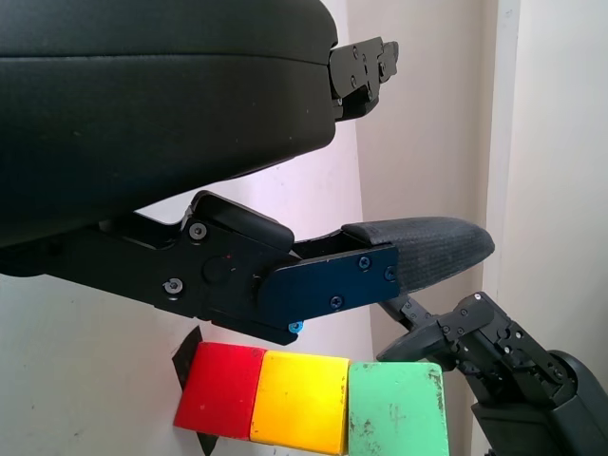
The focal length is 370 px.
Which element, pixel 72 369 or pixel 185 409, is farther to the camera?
pixel 185 409

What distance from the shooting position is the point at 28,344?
0.135m

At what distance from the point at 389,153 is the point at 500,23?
0.215 m

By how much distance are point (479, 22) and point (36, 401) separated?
0.576 metres

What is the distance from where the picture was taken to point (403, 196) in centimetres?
60.1

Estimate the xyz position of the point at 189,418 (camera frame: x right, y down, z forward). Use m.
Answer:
(-0.064, 0.109, 0.207)

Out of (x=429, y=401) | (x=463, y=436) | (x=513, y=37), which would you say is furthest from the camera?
(x=463, y=436)

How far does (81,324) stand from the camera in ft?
0.509

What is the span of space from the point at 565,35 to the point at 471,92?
0.125m

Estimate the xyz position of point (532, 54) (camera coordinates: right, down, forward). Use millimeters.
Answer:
(304, -226, 489)

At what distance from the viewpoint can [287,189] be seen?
13.90 inches

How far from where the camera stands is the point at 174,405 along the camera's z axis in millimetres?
208

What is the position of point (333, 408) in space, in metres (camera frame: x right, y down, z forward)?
(0.016, 0.097, 0.197)

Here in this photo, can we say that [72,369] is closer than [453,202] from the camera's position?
Yes

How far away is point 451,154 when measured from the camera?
1.824 feet

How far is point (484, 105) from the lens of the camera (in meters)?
0.503

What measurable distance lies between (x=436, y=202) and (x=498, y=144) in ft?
0.427

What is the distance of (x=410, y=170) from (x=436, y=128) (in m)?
0.072

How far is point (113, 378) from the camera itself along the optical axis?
0.170 metres

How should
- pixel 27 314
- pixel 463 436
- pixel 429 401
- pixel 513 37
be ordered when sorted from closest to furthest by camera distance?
pixel 27 314, pixel 429 401, pixel 513 37, pixel 463 436

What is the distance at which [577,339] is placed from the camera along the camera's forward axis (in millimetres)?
645

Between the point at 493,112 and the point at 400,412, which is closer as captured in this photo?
the point at 400,412

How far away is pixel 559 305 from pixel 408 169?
1.161ft
